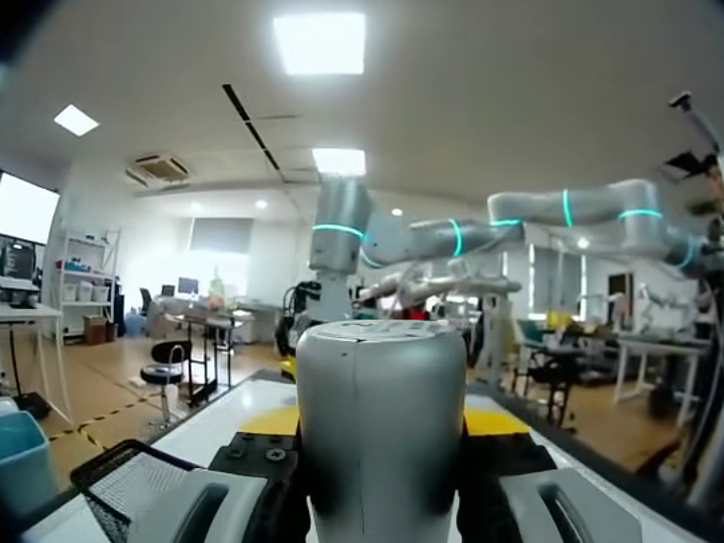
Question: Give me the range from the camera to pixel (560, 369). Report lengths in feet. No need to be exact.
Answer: 6

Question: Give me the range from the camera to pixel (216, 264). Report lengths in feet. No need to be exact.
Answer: 15

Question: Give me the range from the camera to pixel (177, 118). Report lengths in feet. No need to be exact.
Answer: 7

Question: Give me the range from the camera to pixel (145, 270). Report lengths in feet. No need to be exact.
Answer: 13

